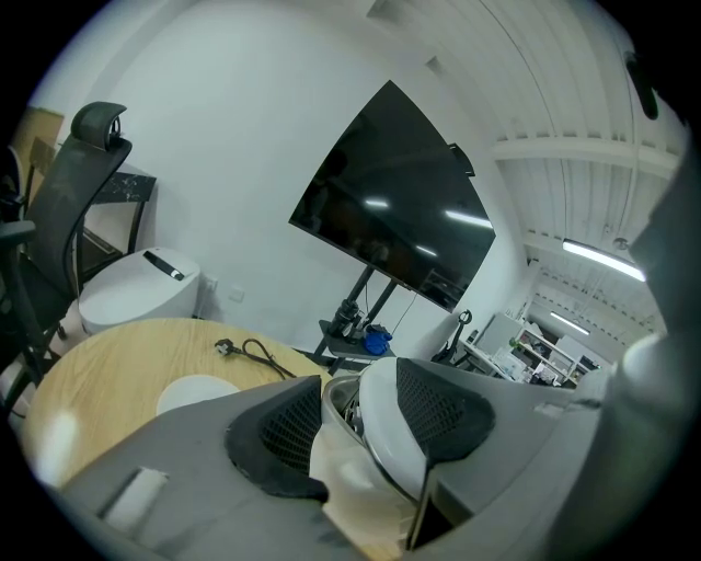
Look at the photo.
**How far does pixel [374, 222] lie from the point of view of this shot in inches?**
The camera is 24.4 inches from pixel [374, 222].

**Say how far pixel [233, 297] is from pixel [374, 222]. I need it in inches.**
Approximately 37.1 inches.

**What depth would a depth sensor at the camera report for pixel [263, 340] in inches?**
Around 14.6 inches.

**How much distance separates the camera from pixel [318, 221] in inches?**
Its depth is about 21.1 inches.

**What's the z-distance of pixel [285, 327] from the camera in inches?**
Estimated at 43.7 inches.

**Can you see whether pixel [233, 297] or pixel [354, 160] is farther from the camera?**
Pixel [233, 297] is more distant.

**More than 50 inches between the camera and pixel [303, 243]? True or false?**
False

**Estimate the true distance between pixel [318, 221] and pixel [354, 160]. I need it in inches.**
9.8 inches

